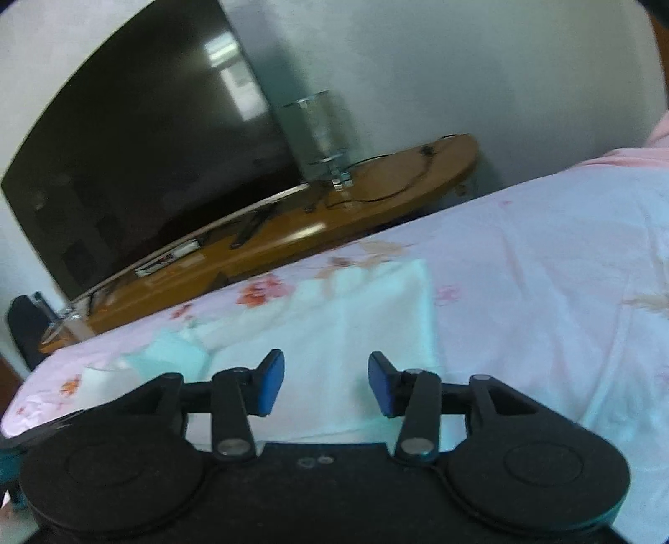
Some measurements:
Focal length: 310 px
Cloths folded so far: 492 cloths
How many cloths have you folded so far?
492 cloths

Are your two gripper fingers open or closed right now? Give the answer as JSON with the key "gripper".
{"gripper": "open"}

Tell me the distance between the dark curved television seen at (138, 168) and the point at (583, 214).
98.9 cm.

For the log: distance between the point at (535, 107) and the bed seen at (544, 260)?
95.9 cm.

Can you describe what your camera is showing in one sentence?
Two black gripper fingers with blue tips are held over a bed with a pale floral cover and a light mint-green cloth on it, with a dark TV on a wooden stand against a pale wall behind.

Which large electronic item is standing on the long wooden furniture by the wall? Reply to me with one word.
Television

